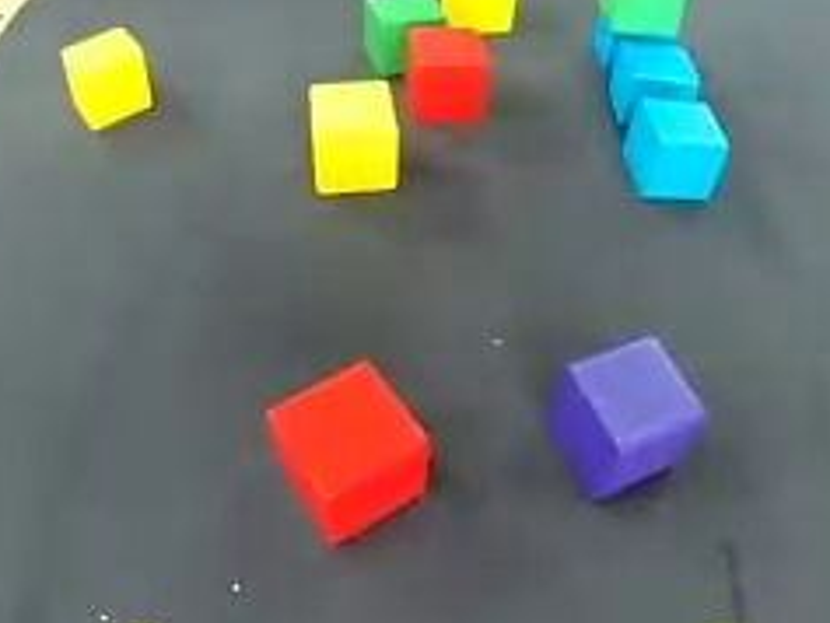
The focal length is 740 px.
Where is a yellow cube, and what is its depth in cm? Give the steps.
Location: (355, 120)
Edges: (315, 139), (399, 135)
Size in pixels = sqrt((399 - 315)**2 + (139 - 135)**2) = 84 px
Real size ~ 2.9 cm
Distance = focal length * real size / size in pixels = 740 * 2.9 / 84 = 25.5 cm
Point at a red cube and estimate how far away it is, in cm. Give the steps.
Location: (348, 442)
Edges: (296, 482), (411, 414)
Size in pixels = sqrt((411 - 296)**2 + (482 - 414)**2) = 134 px
Real size ~ 3.2 cm
Distance = focal length * real size / size in pixels = 740 * 3.2 / 134 = 17.7 cm
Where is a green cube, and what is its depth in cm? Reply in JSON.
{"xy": [404, 8], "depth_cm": 29.7}
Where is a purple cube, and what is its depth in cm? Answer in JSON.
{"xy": [628, 411], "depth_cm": 18.7}
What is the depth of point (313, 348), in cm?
22.8
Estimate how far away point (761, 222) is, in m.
0.28
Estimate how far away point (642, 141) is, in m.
0.27
